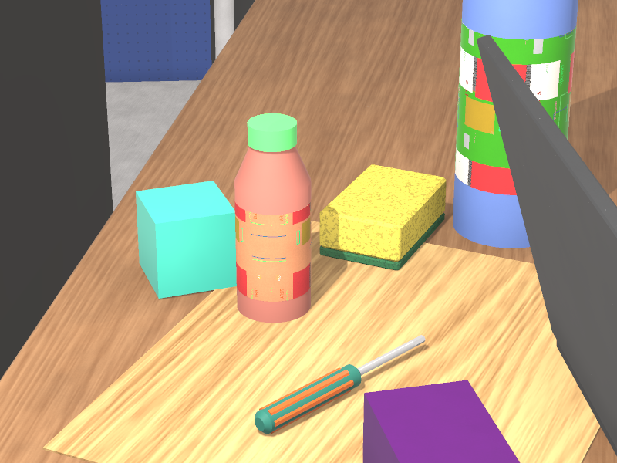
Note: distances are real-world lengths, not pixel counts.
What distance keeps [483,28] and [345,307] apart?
20.3 centimetres

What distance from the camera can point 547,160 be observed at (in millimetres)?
739

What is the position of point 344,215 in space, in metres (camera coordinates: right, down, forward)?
(0.024, -0.011, 1.030)

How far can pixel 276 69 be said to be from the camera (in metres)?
1.392

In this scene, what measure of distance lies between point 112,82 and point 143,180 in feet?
9.500

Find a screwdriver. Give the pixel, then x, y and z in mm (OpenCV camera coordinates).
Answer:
[321, 392], at (7, 90, 868)

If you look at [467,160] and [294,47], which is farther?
[294,47]

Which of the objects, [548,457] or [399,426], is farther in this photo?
[548,457]

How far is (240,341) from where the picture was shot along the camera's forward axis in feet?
3.097

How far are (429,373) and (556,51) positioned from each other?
24.2 cm

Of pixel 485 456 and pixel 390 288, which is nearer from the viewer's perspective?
pixel 485 456

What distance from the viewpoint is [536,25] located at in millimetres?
995

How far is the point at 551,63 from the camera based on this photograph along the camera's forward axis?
1.010 metres

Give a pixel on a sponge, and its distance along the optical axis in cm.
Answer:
(382, 217), 102.7 cm

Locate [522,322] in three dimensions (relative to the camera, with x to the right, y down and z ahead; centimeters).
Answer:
(13.4, 5.7, 96.6)

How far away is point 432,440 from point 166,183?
466mm

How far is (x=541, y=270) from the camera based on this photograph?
2.935ft

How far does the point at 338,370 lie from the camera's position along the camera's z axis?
886mm

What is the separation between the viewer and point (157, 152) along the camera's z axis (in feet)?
3.991
